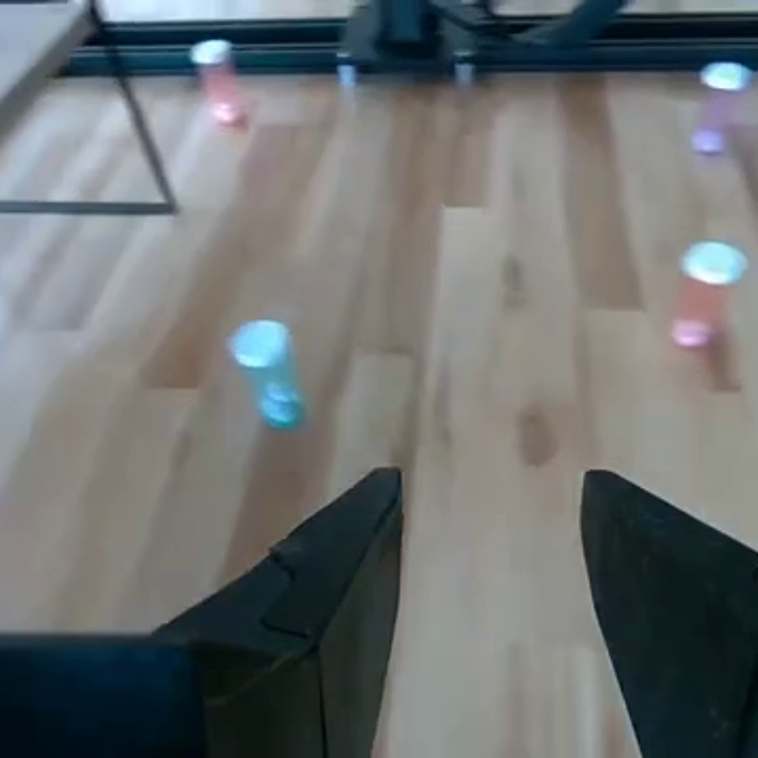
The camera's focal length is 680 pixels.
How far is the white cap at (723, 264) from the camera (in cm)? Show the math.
Actual span ≈ 3.2 cm
Opposite edges: (683, 264), (746, 264)
Span in the image = 746 − 683 = 63 px
Distance = focal length × actual span ÷ span in the image = 680 × 3.2 ÷ 63 = 34.5 cm
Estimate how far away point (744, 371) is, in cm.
39.1
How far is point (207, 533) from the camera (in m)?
0.342
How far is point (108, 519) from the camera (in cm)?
34.8
